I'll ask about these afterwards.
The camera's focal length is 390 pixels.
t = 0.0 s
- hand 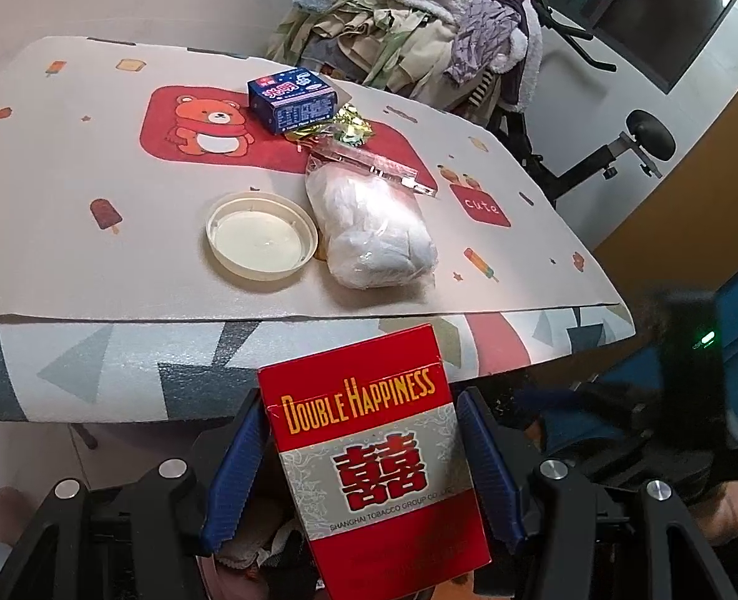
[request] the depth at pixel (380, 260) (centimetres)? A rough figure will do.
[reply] 29 cm
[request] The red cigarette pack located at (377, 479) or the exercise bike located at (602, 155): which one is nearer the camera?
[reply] The red cigarette pack
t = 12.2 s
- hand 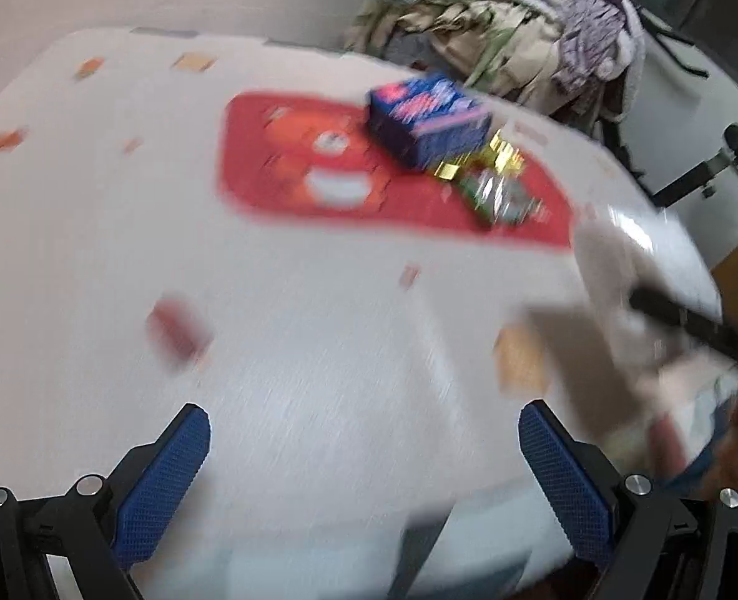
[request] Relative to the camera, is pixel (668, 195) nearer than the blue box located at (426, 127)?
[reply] No
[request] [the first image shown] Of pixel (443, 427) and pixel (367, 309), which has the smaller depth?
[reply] Pixel (443, 427)
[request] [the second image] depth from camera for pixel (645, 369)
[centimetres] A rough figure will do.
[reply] 18 cm
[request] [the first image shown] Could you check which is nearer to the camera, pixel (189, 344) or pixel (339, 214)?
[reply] Pixel (189, 344)
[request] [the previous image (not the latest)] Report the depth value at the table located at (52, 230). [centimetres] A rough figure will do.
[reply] 22 cm
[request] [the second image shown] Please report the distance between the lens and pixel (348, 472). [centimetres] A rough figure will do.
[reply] 16 cm
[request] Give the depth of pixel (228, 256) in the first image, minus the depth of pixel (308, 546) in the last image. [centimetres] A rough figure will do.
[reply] 15 cm
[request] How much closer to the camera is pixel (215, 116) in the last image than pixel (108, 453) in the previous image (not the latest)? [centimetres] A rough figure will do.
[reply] 25 cm
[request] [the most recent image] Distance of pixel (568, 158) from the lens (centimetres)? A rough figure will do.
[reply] 50 cm
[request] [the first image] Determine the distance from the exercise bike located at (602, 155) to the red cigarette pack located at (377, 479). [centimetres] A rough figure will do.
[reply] 136 cm
